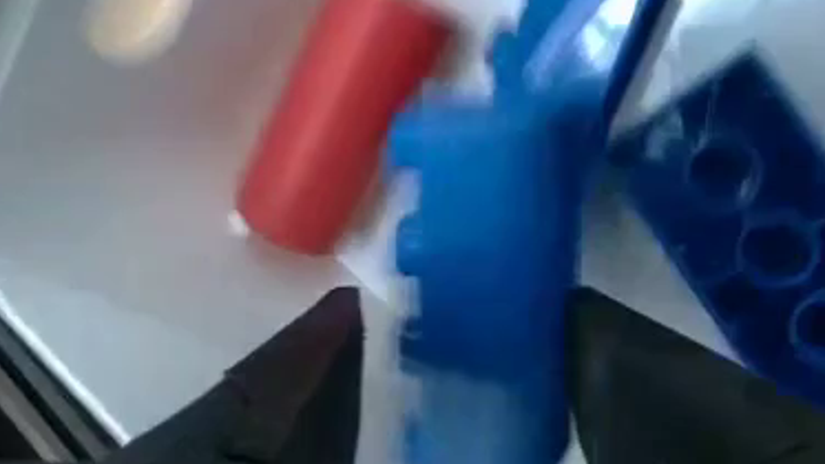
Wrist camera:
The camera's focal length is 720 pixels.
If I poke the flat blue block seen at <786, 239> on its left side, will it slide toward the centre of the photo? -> no
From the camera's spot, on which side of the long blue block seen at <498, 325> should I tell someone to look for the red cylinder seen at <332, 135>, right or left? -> left
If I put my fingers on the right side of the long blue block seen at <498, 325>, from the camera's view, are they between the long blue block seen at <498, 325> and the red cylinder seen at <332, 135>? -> no
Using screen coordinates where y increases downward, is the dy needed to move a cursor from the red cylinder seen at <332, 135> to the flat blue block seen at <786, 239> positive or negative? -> positive
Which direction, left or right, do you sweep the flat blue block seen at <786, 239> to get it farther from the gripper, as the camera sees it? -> right
